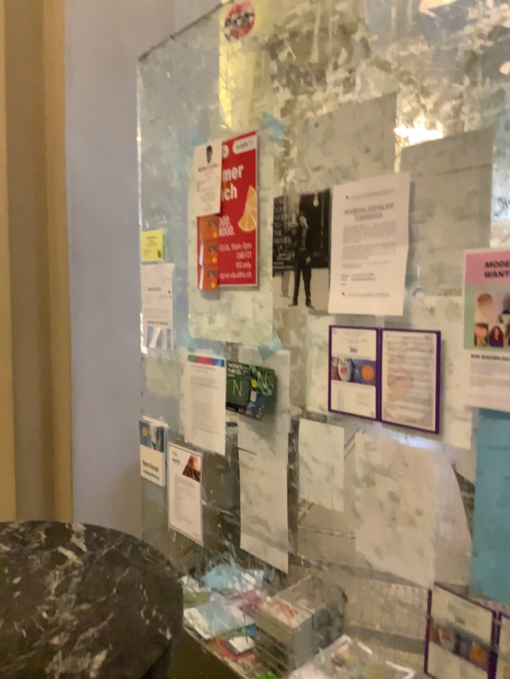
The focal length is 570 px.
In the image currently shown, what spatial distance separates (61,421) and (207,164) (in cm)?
143

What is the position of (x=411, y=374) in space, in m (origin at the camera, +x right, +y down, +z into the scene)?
(0.33, 0.09, 1.18)

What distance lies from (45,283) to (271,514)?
1535 mm

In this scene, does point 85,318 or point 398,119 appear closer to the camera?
point 398,119

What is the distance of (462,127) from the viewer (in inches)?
42.9

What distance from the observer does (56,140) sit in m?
2.44

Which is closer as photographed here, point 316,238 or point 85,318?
point 316,238

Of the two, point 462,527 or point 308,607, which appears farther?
point 308,607

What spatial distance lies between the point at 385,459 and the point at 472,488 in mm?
210

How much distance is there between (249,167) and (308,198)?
271 millimetres

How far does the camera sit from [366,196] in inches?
49.0

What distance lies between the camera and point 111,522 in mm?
2670

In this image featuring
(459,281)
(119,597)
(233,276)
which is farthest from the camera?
(233,276)

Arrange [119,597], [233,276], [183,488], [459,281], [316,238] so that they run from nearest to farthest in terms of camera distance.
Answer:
1. [119,597]
2. [459,281]
3. [316,238]
4. [233,276]
5. [183,488]

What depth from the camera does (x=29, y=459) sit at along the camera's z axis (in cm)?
259

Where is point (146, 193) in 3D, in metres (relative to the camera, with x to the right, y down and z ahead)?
(-0.39, -0.50, 2.04)

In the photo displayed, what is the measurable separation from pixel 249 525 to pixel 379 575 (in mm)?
477

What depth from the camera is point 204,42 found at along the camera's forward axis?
171 centimetres

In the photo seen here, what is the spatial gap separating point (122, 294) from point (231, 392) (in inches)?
44.1

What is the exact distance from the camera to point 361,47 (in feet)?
4.06

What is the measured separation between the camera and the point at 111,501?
2654 mm

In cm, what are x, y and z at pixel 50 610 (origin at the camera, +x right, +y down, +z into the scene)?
(-30, 40, 82)

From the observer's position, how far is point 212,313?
1.76 m
